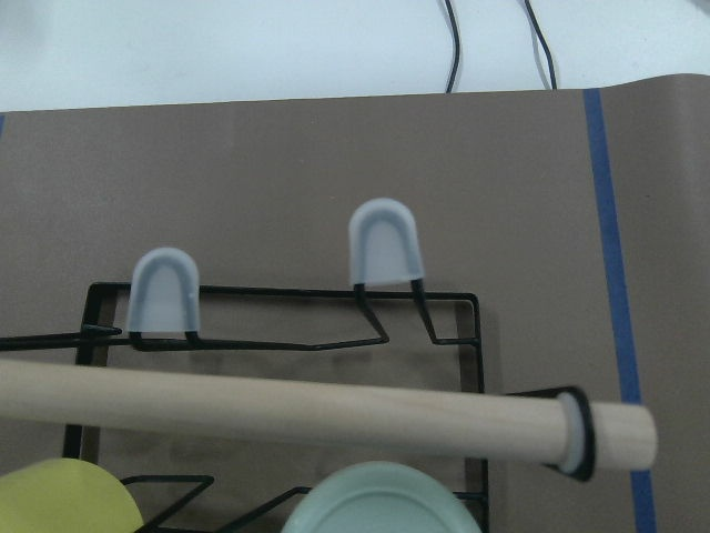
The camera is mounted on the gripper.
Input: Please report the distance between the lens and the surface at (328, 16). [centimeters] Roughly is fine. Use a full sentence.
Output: In camera coordinates, the surface at (328, 16) has a depth of 48 cm.
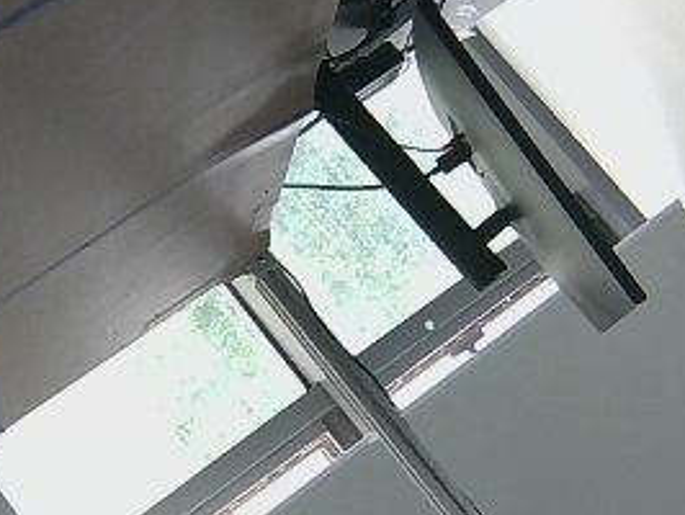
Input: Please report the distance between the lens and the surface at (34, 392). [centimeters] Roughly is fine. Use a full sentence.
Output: In camera coordinates, the surface at (34, 392) has a depth of 134 cm.
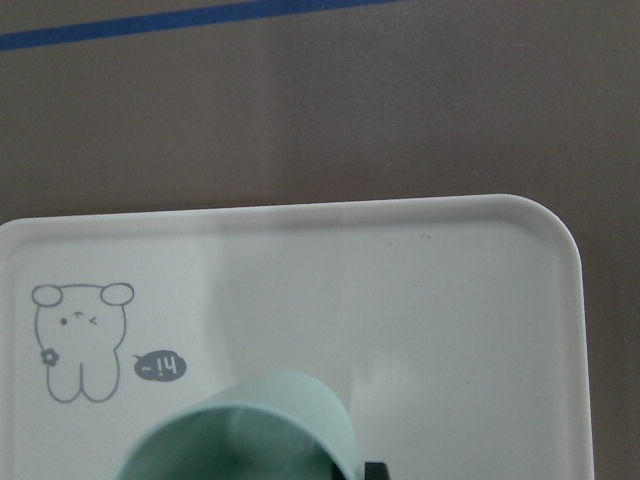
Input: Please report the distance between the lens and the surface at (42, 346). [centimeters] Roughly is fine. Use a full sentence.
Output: In camera coordinates, the surface at (42, 346) has a depth of 25 cm.
